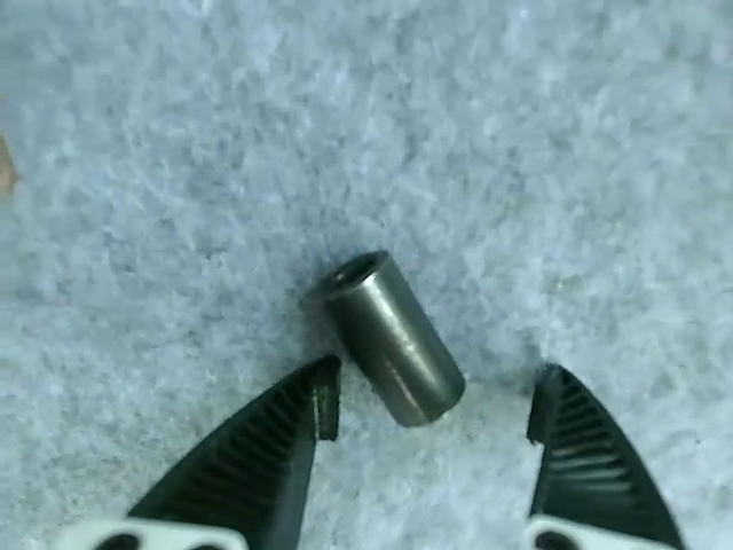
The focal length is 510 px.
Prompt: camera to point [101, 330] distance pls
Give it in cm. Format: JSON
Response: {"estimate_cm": 11.5}

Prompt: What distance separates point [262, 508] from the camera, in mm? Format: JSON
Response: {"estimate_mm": 79}

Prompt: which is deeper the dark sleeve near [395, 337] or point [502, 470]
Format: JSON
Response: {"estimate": "point [502, 470]"}

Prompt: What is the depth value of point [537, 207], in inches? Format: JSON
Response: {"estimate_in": 4.2}

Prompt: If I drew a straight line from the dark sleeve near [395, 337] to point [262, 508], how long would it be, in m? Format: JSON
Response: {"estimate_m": 0.037}

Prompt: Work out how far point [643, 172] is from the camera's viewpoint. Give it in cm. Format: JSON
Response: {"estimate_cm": 10.4}

